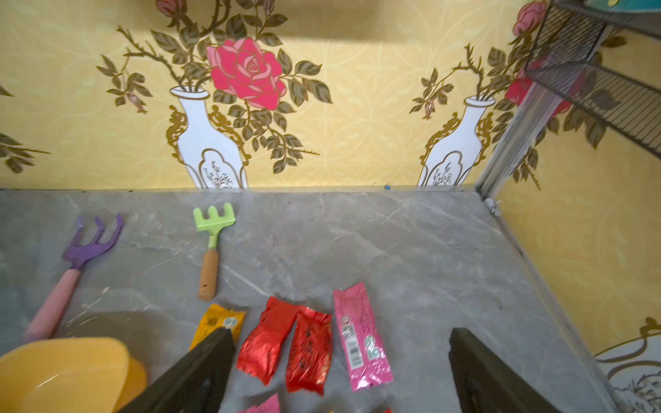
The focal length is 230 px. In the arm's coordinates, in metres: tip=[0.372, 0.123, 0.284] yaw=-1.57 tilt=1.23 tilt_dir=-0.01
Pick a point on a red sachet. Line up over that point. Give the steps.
Red sachet: at (258, 362)
Where the gripper would land: (332, 411)
Gap right in the image ≈ -0.102 m
Gap up in the image ≈ 0.045 m
Image right, in the arm's axes = (cos(yaw), sin(yaw)) = (cos(-1.57), sin(-1.57)) = (0.001, -1.000)
Image up, in the arm's axes = (-sin(yaw), cos(yaw)) = (1.000, 0.001)
Move = gap right * image right + gap up * image up = -0.102 * (0.001, -1.000) + 0.045 * (1.000, 0.001) = (0.045, 0.102) m
Goal = tip + move = (0.372, 0.123) + (0.045, 0.102) = (0.417, 0.225) m
Length of the move = sqrt(0.045^2 + 0.102^2) = 0.111 m
Lined up to begin with (within 0.02 m)? 0.111 >= 0.02, so no
